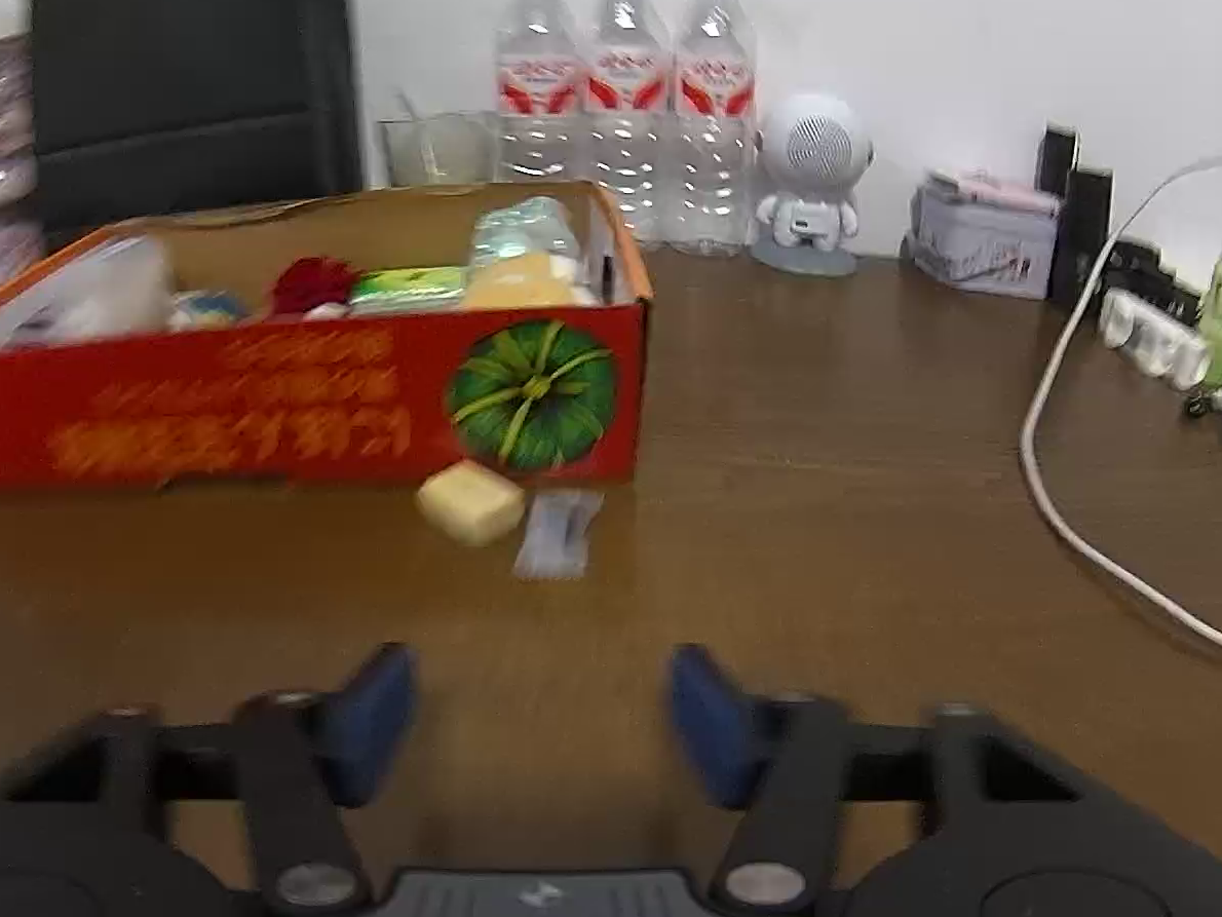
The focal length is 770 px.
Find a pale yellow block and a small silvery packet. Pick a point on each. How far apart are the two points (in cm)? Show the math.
Pale yellow block: at (470, 499), depth ≈ 25.4 cm
Small silvery packet: at (556, 529), depth ≈ 25.7 cm
Gap in the image plane ≈ 3.0 cm
Depth gap = 25.7 - 25.4 = 0.3 cm
Distance = sqrt(gap in the image plane^2 + depth gap^2) = sqrt(3.0^2 + 0.3^2) = 3.0 cm
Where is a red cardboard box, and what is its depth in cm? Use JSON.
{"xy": [274, 408], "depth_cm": 26.1}
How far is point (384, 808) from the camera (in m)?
0.167
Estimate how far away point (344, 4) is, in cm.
47.1
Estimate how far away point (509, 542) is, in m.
0.252
